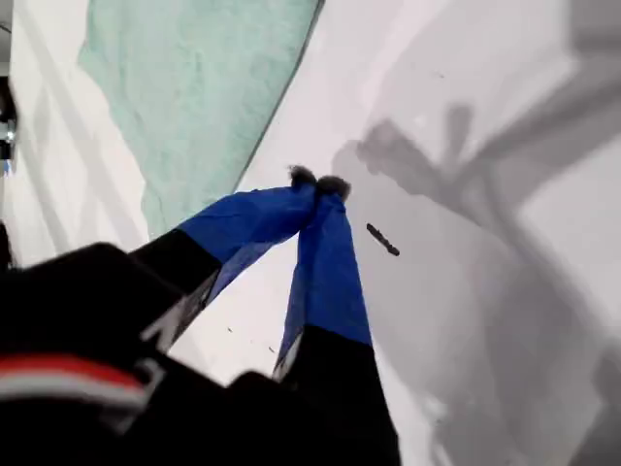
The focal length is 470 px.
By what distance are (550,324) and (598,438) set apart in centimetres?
3.6

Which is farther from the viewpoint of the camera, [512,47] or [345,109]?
[345,109]

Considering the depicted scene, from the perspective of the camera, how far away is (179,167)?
0.967 ft

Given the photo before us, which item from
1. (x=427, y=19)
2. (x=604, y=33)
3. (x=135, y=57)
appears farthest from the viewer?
(x=135, y=57)

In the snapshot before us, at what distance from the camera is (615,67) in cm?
12.7

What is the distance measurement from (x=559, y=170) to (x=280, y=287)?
0.475 feet

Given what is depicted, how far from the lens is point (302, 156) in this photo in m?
0.22

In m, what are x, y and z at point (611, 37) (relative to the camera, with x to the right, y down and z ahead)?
(0.081, -0.052, 0.127)

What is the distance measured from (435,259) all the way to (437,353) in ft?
0.12

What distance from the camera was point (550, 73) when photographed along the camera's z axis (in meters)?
0.14

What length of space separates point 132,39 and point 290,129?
6.29 inches

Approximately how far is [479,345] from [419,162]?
0.07m

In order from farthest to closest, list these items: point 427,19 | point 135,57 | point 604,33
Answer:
point 135,57, point 427,19, point 604,33

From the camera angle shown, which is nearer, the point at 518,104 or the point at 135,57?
the point at 518,104

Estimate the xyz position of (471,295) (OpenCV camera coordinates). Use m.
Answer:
(0.057, 0.022, 0.167)

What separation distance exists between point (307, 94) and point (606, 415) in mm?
161

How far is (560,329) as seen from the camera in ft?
0.48

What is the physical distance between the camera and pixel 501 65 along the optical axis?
5.80 inches

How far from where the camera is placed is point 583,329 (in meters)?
0.14

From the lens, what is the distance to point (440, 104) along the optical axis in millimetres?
164

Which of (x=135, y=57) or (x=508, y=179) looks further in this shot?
(x=135, y=57)

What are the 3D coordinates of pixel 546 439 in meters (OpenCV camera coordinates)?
(0.078, 0.068, 0.157)

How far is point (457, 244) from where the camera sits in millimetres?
167
